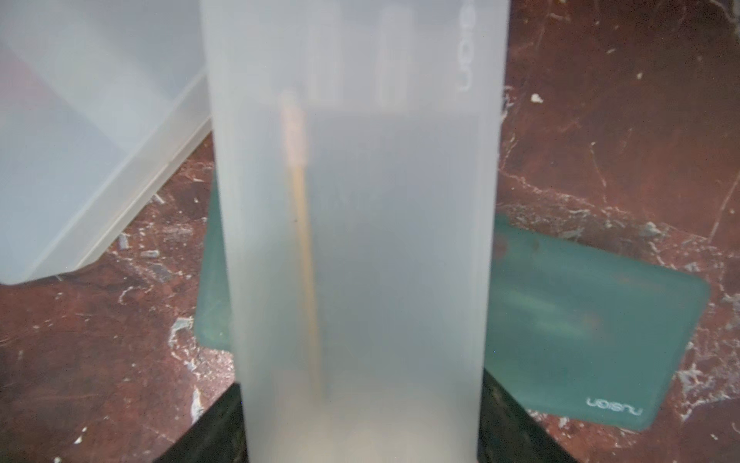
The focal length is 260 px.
Q: Where does the dark green case seen at column 581, row 321 sit laterally compared with the fingertips?
A: Right: 8.9 cm.
Q: What forward distance along the tool axis separates the fingertips from the dark green case seen at column 581, row 321?
A: Roughly 1.8 cm.
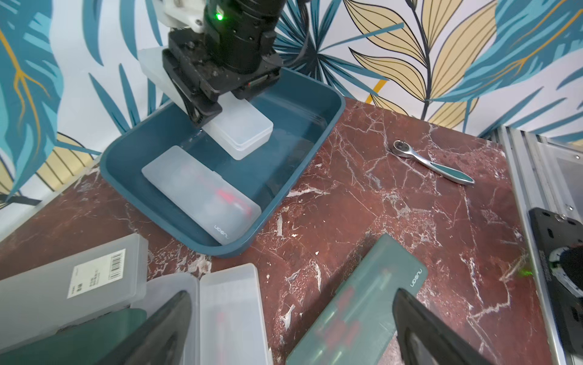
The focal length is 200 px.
Q: Where does the dark green flat plastic case seen at column 356, row 315 sit laterally compared with the fingertips?
A: Right: 7.6 cm.
Q: What forward distance along the tool axis separates the fingertips from the dark green flat plastic case seen at column 356, row 315?
A: Roughly 8.3 cm.
